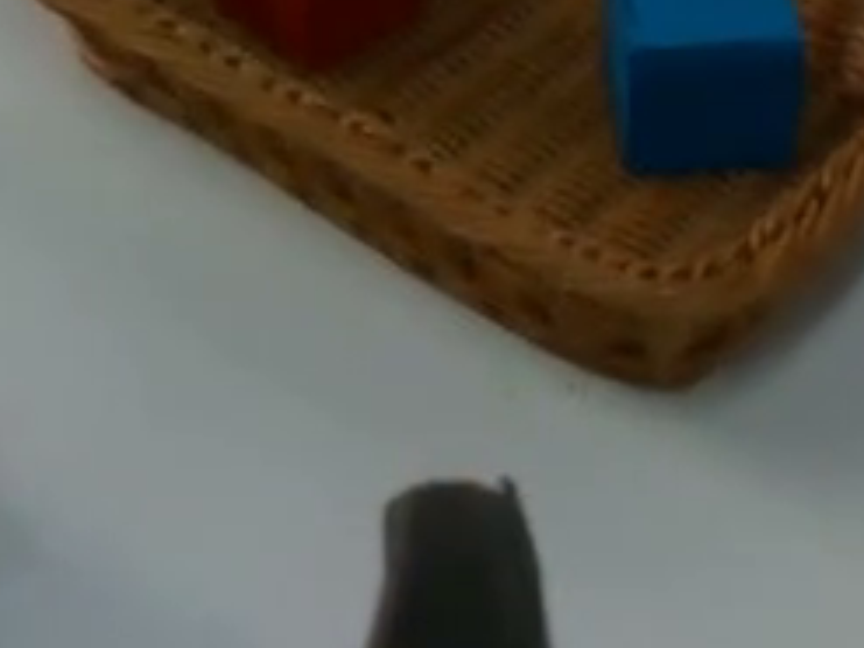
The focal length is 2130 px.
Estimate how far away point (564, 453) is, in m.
0.570
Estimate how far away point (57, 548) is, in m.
0.552
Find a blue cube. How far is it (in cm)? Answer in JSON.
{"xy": [704, 36], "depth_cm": 60.3}
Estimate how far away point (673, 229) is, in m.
0.618
